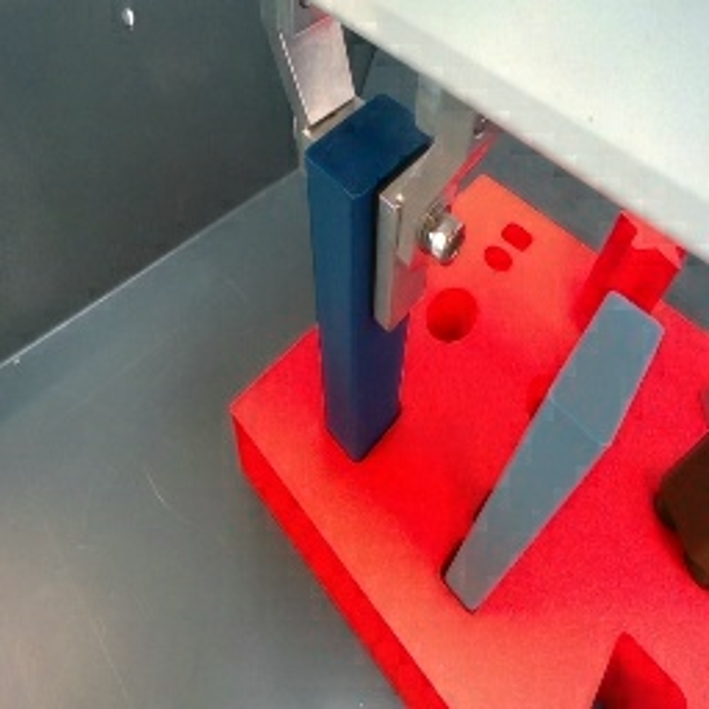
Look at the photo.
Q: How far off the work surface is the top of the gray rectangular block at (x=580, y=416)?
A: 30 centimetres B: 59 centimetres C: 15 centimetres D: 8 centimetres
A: C: 15 centimetres
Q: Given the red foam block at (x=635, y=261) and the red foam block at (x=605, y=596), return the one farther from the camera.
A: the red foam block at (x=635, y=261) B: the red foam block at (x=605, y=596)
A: A: the red foam block at (x=635, y=261)
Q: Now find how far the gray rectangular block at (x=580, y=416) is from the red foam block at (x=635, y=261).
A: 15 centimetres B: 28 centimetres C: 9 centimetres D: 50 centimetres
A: A: 15 centimetres
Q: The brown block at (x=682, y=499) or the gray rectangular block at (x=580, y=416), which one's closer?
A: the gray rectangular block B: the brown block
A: A: the gray rectangular block
